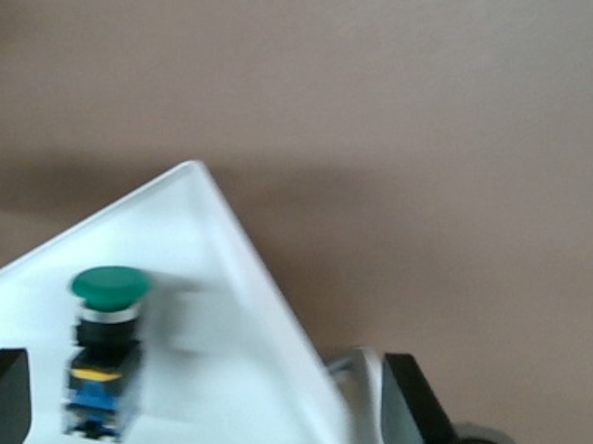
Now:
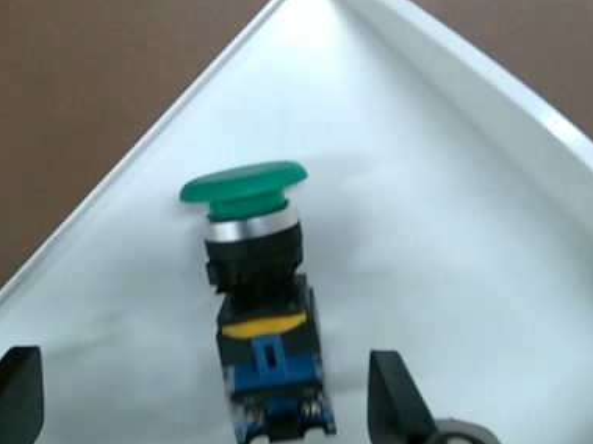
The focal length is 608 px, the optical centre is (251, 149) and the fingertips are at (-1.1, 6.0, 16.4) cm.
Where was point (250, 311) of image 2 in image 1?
[90, 363]
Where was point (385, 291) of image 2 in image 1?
[186, 364]
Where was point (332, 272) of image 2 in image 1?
[158, 344]
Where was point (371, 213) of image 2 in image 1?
[189, 316]
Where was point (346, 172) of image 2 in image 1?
[182, 288]
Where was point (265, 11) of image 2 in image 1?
[153, 182]
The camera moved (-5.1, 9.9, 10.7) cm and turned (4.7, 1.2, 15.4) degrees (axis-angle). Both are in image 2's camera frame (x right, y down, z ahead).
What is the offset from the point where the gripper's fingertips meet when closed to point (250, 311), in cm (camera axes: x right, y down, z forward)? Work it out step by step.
Same point in image 1: (90, 363)
Lens distortion: small
Without the rotation = (90, 363) rotated by (-4.7, -1.2, -15.4) degrees = (143, 460)
Shift in y = 460 - 311 = 149 px
Pixels from centre = 460 - 149 = 311 px
Depth = (focal length * move down - pixels from centre * move ahead) / shift = (608 * 9.9 - 311 * 10.7) / 149 = (6019.2 - 3327.7) / 149 = 2691.5 / 149 = 18.1 cm
Right of the camera = (x - centre x) * depth / focal length = (250 - 251) * 18.1 / 608 = 0.0 cm
Down from the camera = (y - centre y) * depth / focal length = (311 - 149) * 18.1 / 608 = 4.8 cm
Offset = (right, down, depth) - fingertips = (0.0, 4.8, 18.1) - (-1.1, 6.0, 16.4) = (1.1, -1.2, 1.7) cm
Would closing now pinch that exact spot? no
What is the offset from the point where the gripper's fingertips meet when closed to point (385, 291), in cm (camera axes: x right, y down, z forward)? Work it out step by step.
Same point in image 1: (186, 364)
Lens distortion: small
Without the rotation = (186, 364) rotated by (-4.7, -1.2, -15.4) degrees = (239, 434)
Shift in x = 239 - 385 = -146 px
Pixels from centre = 239 - 251 = -12 px
Depth = (focal length * move right - pixels from centre * move ahead) / shift = (608 * (-5.1) - (-12) * 10.7) / (-146) = (-3100.8 - (-128.4)) / (-146) = -2972.4 / (-146) = 20.4 cm
Right of the camera = (x - centre x) * depth / focal length = (385 - 251) * 20.4 / 608 = 4.5 cm
Down from the camera = (y - centre y) * depth / focal length = (291 - 149) * 20.4 / 608 = 4.8 cm
Offset = (right, down, depth) - fingertips = (4.5, 4.8, 20.4) - (-1.1, 6.0, 16.4) = (5.6, -1.2, 4.0) cm
Would closing now pinch that exact spot? no
